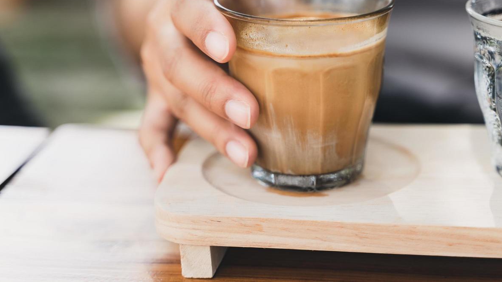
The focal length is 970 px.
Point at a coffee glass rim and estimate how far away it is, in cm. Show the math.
Position in the image: (306, 22)
Edge pixels: (213, 1), (393, 1)
Span in pixels = 393 - 213 = 180 px
Real span ≈ 7.7 cm
Distance from the camera = focal length × real span / span in pixels = 970 × 7.7 / 180 = 41.5 cm
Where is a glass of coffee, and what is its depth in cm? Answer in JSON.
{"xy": [308, 74], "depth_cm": 40.7}
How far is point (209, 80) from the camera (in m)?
0.432
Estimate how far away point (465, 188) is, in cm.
42.2
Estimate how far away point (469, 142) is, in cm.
47.4
